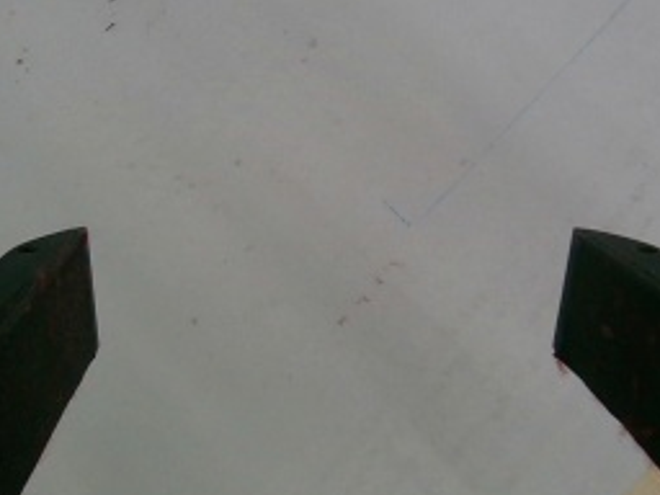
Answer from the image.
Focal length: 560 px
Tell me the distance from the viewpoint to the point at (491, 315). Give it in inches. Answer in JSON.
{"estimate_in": 8.9}
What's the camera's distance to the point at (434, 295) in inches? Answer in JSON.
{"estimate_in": 8.8}
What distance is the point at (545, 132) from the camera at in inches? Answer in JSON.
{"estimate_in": 9.1}
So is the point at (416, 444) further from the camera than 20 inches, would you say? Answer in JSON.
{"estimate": false}
